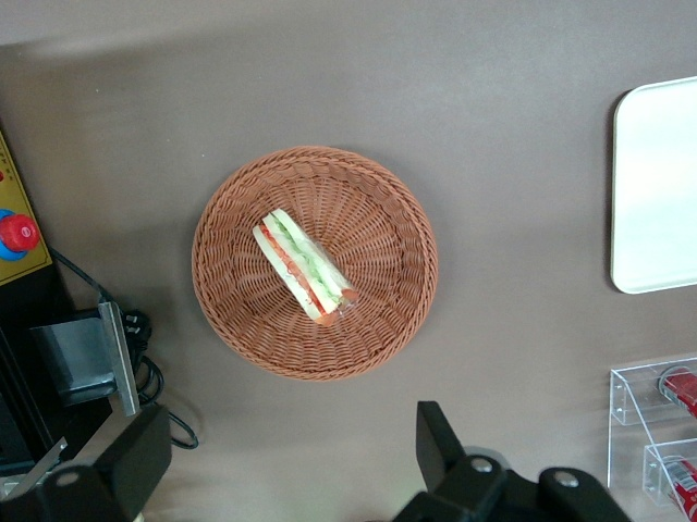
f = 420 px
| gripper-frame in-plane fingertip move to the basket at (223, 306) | 14.6 cm left, then 5.8 cm down |
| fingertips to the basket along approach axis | 36.3 cm |
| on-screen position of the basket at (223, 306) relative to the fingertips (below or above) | above |
